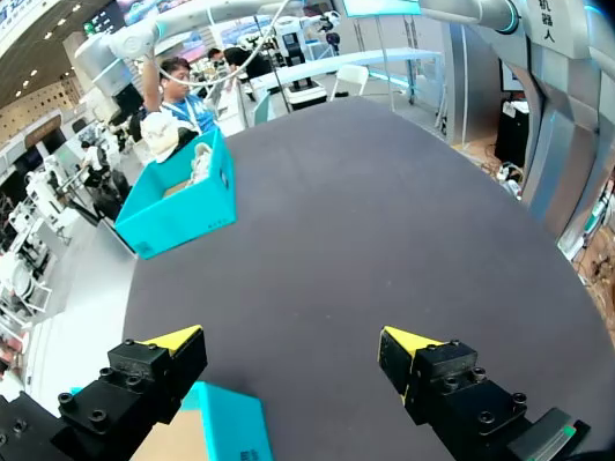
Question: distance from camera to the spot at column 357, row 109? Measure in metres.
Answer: 0.925 metres

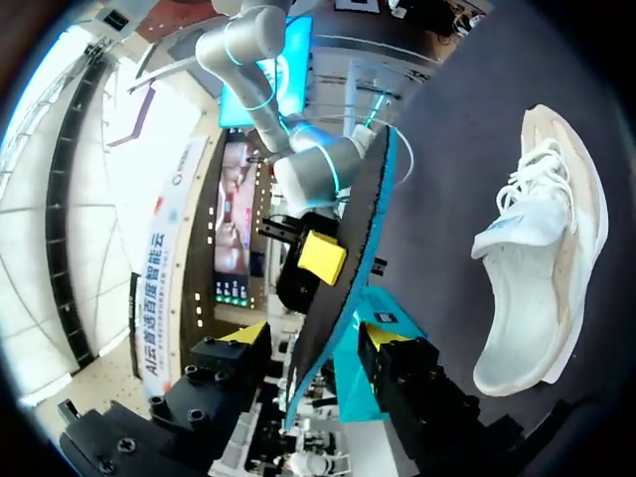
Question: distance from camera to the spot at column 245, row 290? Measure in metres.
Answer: 6.897 metres

